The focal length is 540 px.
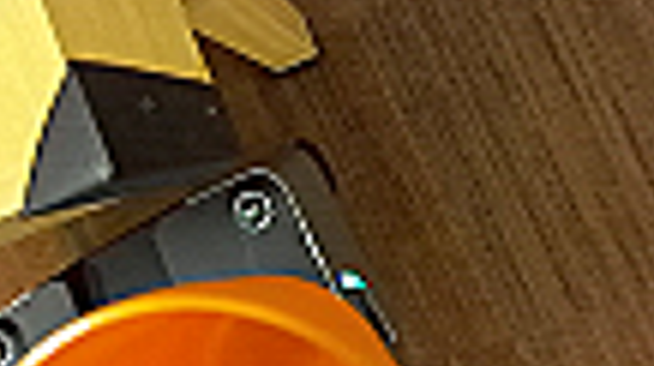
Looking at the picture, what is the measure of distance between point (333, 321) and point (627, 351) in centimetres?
96.3

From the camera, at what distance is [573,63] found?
88.7 centimetres

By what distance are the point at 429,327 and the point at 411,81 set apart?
44.9 cm

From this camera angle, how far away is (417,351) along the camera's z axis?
3.322 ft

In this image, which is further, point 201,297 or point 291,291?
point 291,291

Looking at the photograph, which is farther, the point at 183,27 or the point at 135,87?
the point at 183,27

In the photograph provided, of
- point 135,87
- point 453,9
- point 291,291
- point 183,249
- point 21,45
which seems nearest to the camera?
point 291,291

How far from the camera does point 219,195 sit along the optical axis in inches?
29.85

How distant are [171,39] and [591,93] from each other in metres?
0.768

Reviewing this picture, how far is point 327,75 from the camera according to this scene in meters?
0.986

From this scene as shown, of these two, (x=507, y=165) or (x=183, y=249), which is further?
(x=507, y=165)

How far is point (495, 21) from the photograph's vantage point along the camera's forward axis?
90.6cm

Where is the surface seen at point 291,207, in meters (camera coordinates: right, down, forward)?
(-0.049, 0.032, 0.730)

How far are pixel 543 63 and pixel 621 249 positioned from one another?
335mm

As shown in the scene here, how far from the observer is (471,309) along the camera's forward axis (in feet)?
3.207

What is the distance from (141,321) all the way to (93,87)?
14.2cm

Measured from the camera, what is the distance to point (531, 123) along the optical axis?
0.913 meters

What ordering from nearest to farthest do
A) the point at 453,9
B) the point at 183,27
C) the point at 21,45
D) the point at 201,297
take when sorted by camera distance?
the point at 201,297
the point at 21,45
the point at 183,27
the point at 453,9

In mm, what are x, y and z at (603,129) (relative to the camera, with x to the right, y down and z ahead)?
(448, -88, 890)

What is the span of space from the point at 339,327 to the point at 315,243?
590mm

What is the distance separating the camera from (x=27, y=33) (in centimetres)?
24.0

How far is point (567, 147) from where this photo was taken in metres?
0.905

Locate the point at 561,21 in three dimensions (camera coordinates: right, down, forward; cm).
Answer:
(37.8, -26.3, 88.3)
